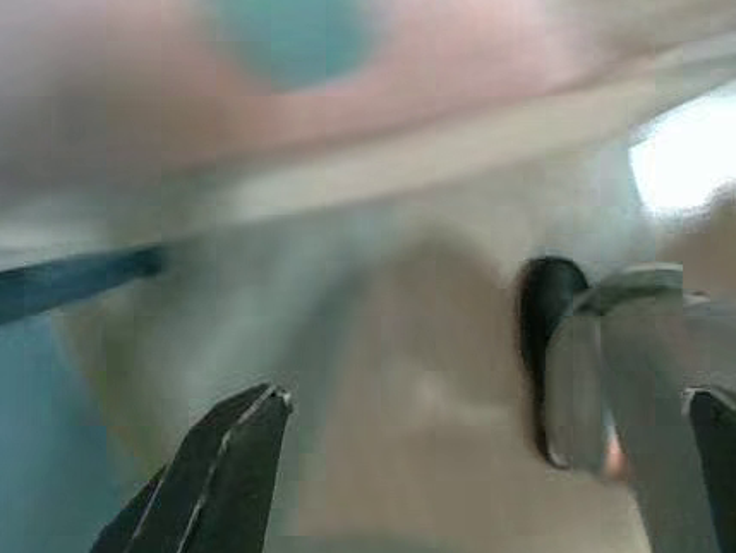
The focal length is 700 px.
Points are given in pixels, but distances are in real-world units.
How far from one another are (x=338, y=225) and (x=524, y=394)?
23.3 cm

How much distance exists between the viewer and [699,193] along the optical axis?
1.941 feet

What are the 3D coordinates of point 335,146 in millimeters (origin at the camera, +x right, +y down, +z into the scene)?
(-10, -42, 230)

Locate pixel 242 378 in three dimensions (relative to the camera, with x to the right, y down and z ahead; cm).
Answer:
(-12.0, 10.0, 69.7)

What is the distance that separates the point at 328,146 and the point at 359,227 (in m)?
0.41

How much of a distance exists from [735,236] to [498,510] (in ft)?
1.13

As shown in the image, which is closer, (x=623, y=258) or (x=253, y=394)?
(x=253, y=394)

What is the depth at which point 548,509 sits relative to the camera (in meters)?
0.67

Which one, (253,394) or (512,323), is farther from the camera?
(512,323)

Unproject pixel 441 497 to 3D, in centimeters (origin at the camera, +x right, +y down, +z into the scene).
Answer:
(7.4, 21.8, 68.6)

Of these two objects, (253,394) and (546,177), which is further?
(546,177)

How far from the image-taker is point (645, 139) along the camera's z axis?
592 mm

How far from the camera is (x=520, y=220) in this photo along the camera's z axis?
0.62 metres

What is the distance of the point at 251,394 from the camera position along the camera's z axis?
102 mm

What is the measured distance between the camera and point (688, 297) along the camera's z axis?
1.107 ft

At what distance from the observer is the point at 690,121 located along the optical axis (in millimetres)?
584

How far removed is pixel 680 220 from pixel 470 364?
9.05 inches

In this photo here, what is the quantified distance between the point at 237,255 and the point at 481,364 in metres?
0.25

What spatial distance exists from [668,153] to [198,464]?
0.60 m

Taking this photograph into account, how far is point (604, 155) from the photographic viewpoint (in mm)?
598

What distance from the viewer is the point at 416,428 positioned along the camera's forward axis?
2.208ft
